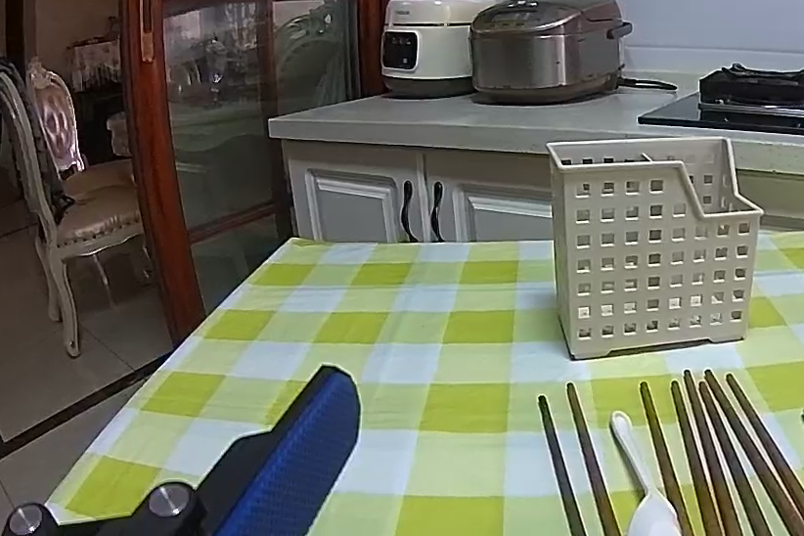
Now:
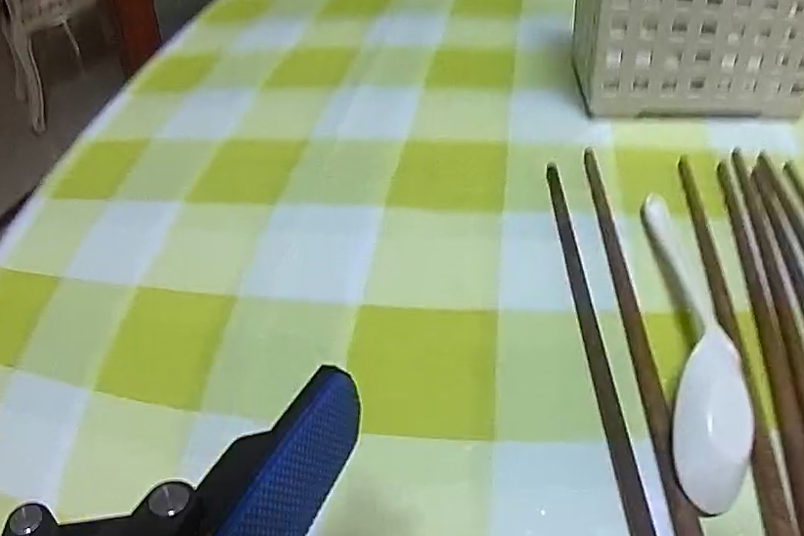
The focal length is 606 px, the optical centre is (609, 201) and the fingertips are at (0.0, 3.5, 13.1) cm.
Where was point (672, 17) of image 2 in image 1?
[624, 276]
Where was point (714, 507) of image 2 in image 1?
out of view
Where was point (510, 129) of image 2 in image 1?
[511, 373]
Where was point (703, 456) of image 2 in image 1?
out of view
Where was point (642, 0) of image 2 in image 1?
[598, 267]
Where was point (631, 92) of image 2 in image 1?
[601, 337]
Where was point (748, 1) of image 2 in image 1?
[681, 255]
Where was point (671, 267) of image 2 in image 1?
[630, 460]
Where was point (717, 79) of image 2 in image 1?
[667, 318]
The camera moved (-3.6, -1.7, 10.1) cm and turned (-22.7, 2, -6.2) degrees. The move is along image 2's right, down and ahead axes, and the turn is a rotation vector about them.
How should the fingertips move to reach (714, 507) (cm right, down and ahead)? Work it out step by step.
Same point in image 1: out of view, so can't triangulate
Depth by eye ≈ 17.6 cm
Right of the camera ≈ 3.4 cm
Down from the camera ≈ 9.9 cm
From the fingertips = (right, down, depth) - fingertips = (3.4, 9.9, 17.6) - (0.0, 3.5, 13.1) = (3.4, 6.4, 4.5) cm
Between the fingers? no
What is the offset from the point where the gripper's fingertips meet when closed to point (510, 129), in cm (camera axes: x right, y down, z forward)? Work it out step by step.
Same point in image 1: (511, 373)
Lens distortion: too large to triangulate
Depth by eye ≈ 33.6 cm
Right of the camera ≈ -5.6 cm
Down from the camera ≈ -4.1 cm
From the fingertips = (right, down, depth) - fingertips = (-5.6, -4.1, 33.6) - (0.0, 3.5, 13.1) = (-5.6, -7.6, 20.5) cm
Between the fingers? no
